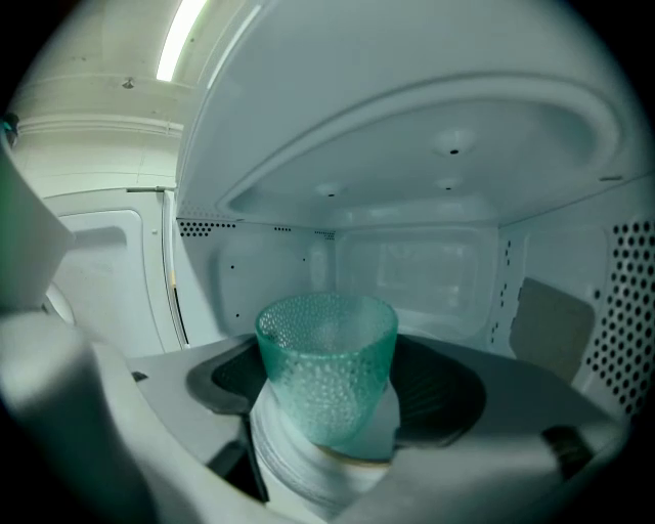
Q: Work out whether pixel (230, 347) or pixel (270, 253) is the more distant one.
A: Pixel (270, 253).
Q: From this vantage point, how far off is pixel (362, 262)? In centimetres, please.
A: Around 28.2 cm.
Q: Distance of pixel (266, 221) from camera < 7.6 cm? Reply YES or NO.
A: NO.
Q: Is pixel (206, 291) nearer the camera than pixel (449, 332) is? Reply YES or NO.
A: YES.
Q: How far back from the lens is pixel (428, 270)? In centimetres, please.
A: Around 22.0 cm.
Q: I'd like to know the distance between pixel (270, 253) and pixel (206, 291). In centimetres, please.
A: Around 9.7 cm.
